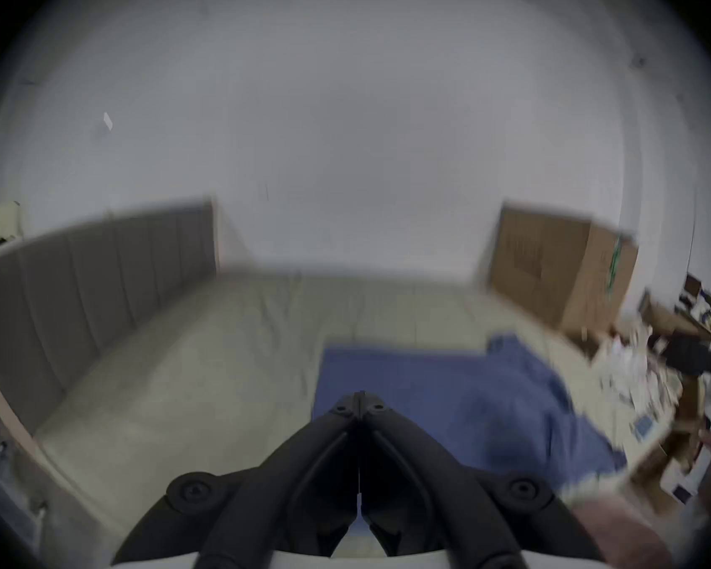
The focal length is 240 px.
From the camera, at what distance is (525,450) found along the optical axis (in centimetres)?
28.2

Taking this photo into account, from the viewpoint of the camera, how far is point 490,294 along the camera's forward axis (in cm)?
107.2

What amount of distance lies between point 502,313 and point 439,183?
68.9cm

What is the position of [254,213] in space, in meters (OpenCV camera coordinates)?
(-0.500, -0.358, 1.090)

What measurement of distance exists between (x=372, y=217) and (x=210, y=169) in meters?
0.881

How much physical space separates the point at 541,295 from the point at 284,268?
1.237 m

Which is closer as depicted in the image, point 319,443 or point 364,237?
point 319,443

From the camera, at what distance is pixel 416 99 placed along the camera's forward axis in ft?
3.072

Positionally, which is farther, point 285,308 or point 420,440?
point 285,308

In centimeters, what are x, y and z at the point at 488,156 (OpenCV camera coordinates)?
(70.2, -69.1, 103.2)

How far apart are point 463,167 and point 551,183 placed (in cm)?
66.0

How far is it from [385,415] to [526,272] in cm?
117.9

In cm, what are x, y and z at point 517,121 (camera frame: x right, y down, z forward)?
(91.8, -94.9, 95.3)

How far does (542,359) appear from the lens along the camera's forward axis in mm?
545

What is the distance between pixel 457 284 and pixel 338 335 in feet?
2.620

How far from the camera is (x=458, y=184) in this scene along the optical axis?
1084 millimetres

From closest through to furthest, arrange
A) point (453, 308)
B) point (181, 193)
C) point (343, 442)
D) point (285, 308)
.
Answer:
1. point (343, 442)
2. point (285, 308)
3. point (453, 308)
4. point (181, 193)

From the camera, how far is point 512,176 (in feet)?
3.494

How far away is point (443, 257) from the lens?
3.985ft

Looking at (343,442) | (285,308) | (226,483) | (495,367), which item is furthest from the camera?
(285,308)

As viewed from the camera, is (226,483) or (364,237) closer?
(226,483)

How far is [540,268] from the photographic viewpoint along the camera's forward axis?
847mm

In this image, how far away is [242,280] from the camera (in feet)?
3.235
